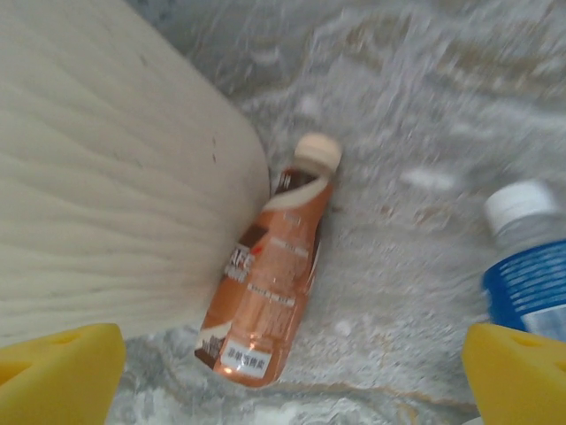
[request] Is the target, the blue-labelled bottle seen at column 531, row 275, left or right of where the fingers are?
A: right B: left
[reply] A
[request] how much further does the gripper need to advance to be level with the blue-labelled bottle seen at column 531, row 275
A: 5.2 centimeters B: 2.1 centimeters C: 3.3 centimeters
[reply] A
[request] Give me the fingertip distance to the brown-labelled bottle seen at column 270, row 292.
A: 11.6 centimeters B: 6.9 centimeters
[reply] A
